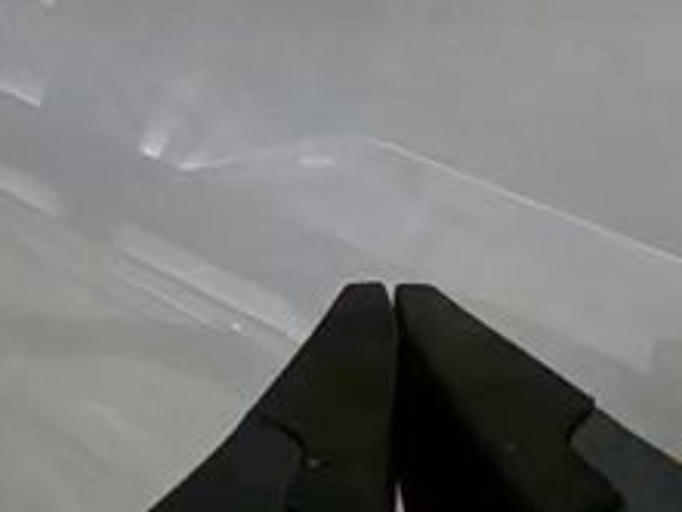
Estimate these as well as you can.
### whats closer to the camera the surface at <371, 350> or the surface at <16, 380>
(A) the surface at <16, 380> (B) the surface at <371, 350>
(B) the surface at <371, 350>

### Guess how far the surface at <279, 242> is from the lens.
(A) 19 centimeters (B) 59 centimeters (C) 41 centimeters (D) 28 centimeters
(D) 28 centimeters

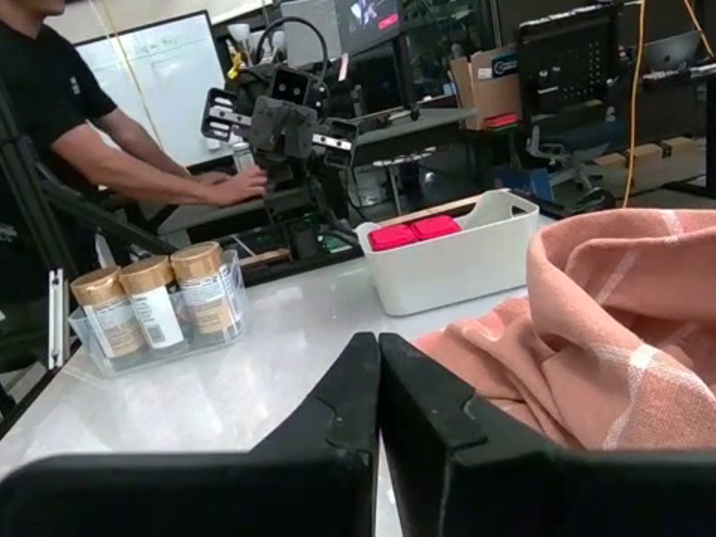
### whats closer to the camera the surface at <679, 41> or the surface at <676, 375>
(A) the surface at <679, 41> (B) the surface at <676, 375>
(B) the surface at <676, 375>

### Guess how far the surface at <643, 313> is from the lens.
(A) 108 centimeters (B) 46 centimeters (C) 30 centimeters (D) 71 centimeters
(C) 30 centimeters

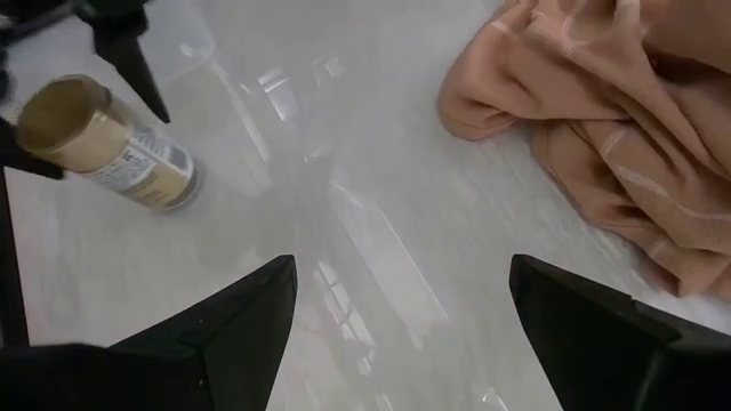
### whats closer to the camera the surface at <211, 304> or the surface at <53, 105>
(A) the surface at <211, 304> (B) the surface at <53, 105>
(A) the surface at <211, 304>

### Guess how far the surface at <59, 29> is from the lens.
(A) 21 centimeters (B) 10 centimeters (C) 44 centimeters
(C) 44 centimeters

